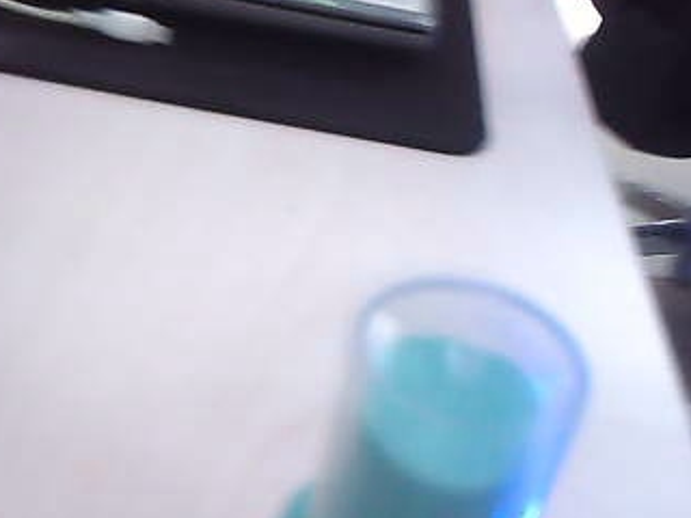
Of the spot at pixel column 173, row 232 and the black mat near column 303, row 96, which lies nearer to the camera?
spot at pixel column 173, row 232
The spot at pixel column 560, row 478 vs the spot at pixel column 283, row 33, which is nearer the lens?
spot at pixel column 560, row 478
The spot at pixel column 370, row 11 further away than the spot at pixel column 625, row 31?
no
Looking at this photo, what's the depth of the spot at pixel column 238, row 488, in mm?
207
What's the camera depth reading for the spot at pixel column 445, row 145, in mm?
332
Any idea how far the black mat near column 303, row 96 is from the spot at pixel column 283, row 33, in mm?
45
